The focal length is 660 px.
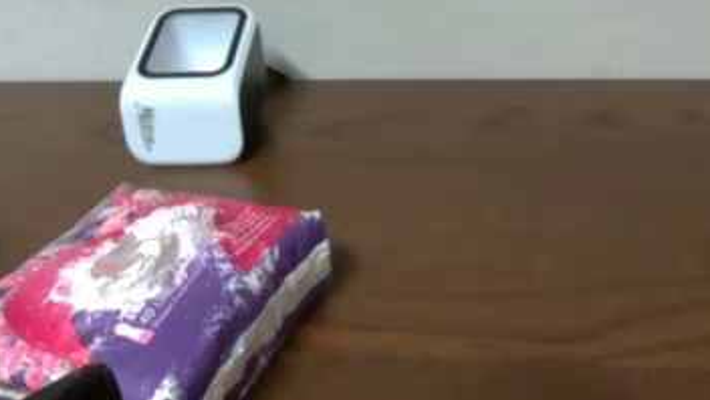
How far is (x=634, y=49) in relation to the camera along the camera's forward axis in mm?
553

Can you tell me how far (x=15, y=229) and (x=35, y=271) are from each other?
160 millimetres

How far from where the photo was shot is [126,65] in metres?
0.644

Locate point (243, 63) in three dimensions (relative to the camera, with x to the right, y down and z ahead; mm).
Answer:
(-78, -98, 482)

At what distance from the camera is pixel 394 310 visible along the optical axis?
349mm

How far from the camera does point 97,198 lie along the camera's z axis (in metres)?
0.478

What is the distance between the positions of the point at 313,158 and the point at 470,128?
125 mm

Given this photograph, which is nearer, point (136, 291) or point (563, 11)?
point (136, 291)

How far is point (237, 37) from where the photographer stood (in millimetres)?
497

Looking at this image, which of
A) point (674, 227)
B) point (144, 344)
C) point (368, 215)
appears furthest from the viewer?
point (368, 215)

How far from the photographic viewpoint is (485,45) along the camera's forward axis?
574 mm

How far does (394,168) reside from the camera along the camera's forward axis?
1.542 feet

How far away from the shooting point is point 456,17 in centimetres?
56.3

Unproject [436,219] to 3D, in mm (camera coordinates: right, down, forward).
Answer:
(53, 12, 411)

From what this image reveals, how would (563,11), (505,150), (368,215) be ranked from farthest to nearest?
(563,11) > (505,150) > (368,215)

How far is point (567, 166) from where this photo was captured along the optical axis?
0.447 metres

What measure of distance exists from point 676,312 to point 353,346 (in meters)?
0.166

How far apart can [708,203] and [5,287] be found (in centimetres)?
38.9

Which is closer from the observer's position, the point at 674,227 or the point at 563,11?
the point at 674,227

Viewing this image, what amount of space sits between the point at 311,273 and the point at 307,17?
12.56 inches

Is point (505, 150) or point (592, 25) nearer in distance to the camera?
point (505, 150)

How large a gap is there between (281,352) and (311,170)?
17.6 cm

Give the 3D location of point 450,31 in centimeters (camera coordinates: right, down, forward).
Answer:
(8.6, -15.0, 57.2)
